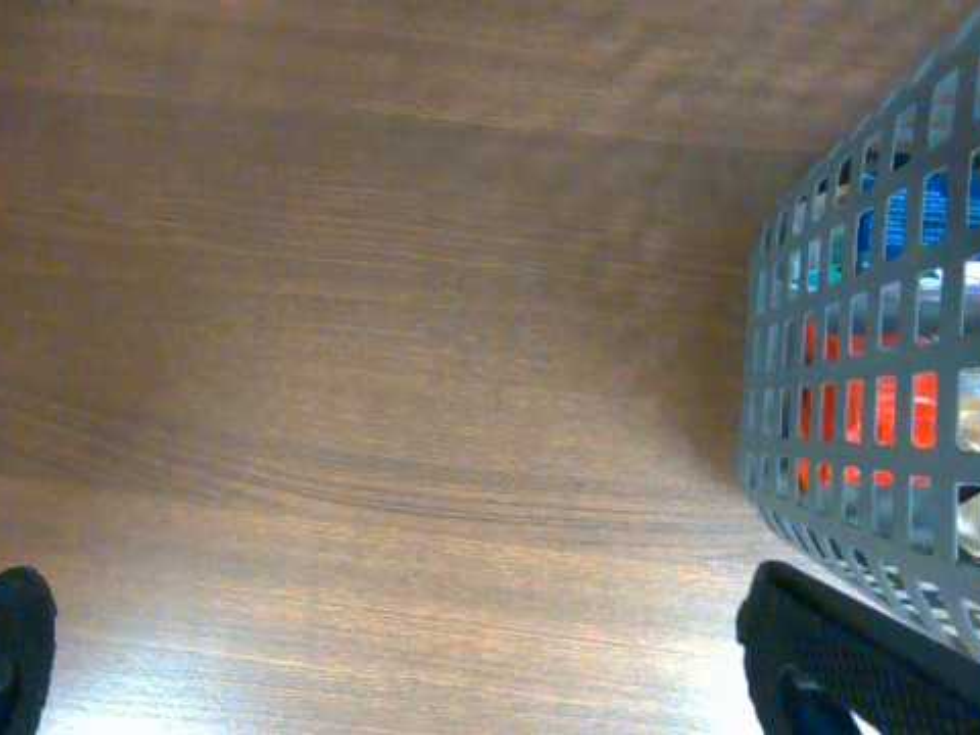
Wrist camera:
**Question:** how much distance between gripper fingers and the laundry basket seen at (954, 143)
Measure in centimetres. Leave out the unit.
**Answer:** 22.3

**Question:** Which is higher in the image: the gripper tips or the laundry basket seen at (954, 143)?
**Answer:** the laundry basket seen at (954, 143)

